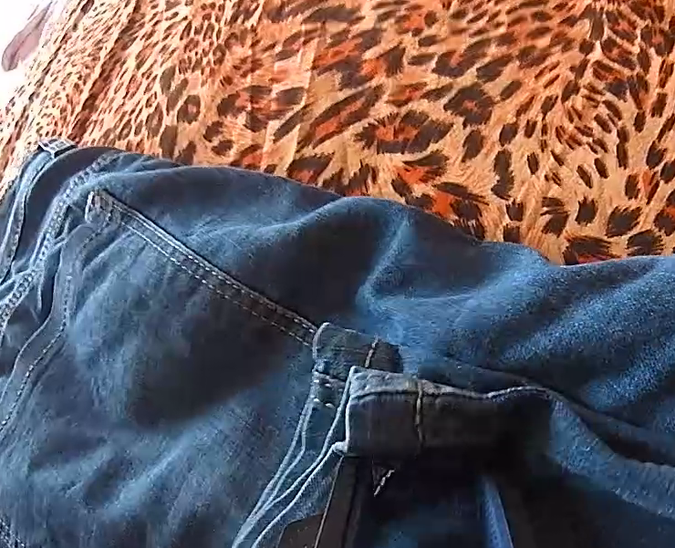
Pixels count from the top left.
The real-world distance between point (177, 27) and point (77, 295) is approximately 19.1cm.
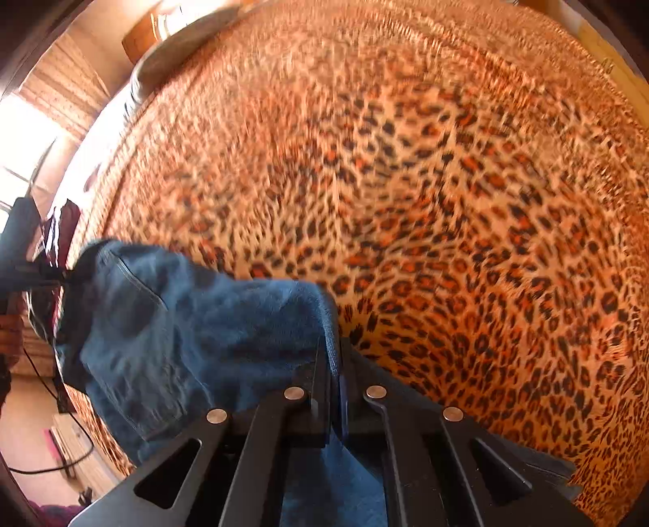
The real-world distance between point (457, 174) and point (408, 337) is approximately 12.4cm.
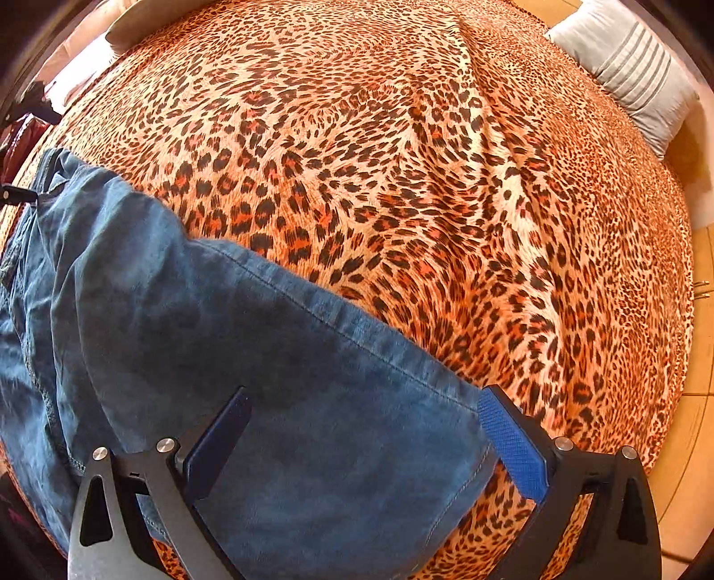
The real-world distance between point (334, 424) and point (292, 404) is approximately 3.2cm.
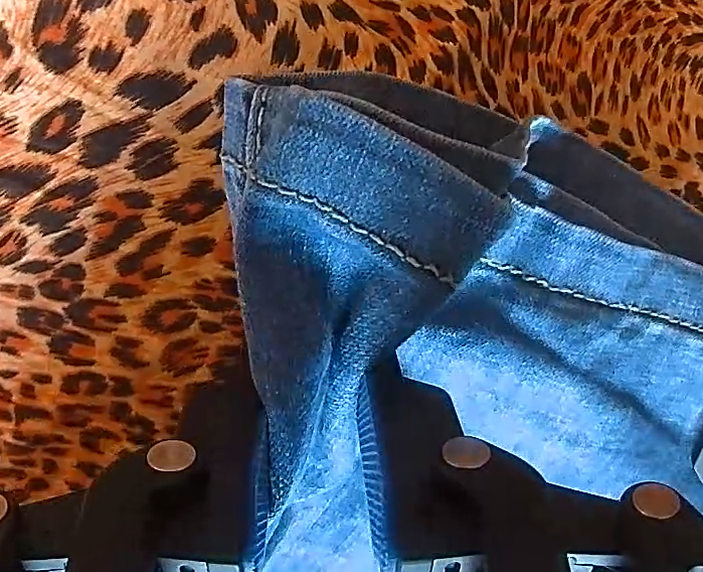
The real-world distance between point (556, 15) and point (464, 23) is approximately 4.4cm.
